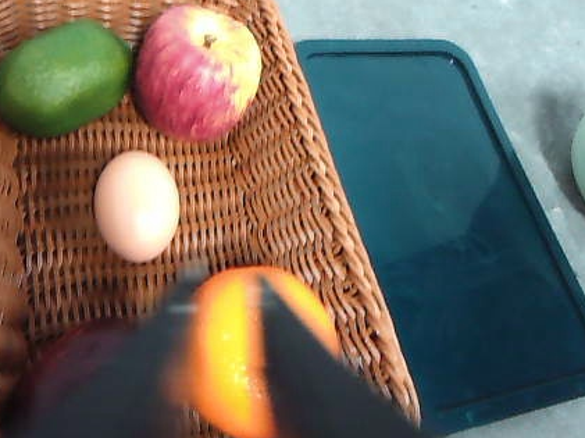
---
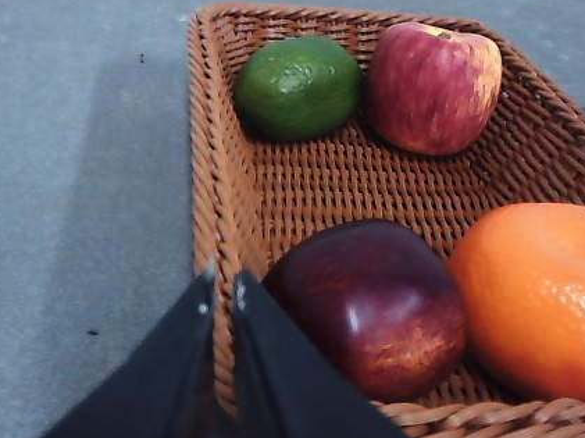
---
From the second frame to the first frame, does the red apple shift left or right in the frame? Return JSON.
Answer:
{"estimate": "left"}
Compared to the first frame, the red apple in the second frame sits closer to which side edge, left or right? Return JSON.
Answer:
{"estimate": "right"}
